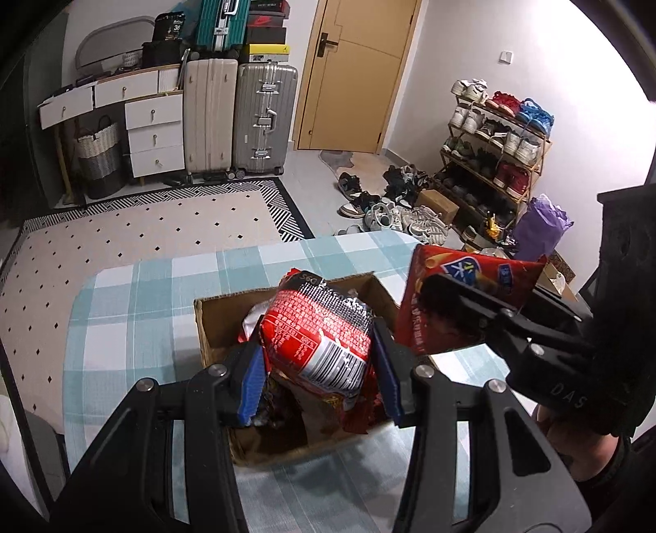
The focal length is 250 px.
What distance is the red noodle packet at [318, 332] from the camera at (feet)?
approx. 0.4 ft
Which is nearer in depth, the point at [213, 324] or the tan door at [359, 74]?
the point at [213, 324]
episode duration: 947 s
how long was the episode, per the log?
The episode lasted 947 s.
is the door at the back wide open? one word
No
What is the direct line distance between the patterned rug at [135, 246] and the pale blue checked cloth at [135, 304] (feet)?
approx. 3.7 ft
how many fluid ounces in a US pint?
There are 16 US fluid ounces in a US pint.
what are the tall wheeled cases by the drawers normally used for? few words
packing clothes for travel
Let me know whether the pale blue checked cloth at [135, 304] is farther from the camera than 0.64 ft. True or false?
true
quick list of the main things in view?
A cardboard box with snack packets on a checked tablecloth, robot grippers, suitcases, a white desk with drawers, a rug, a door and a rack of shoes.
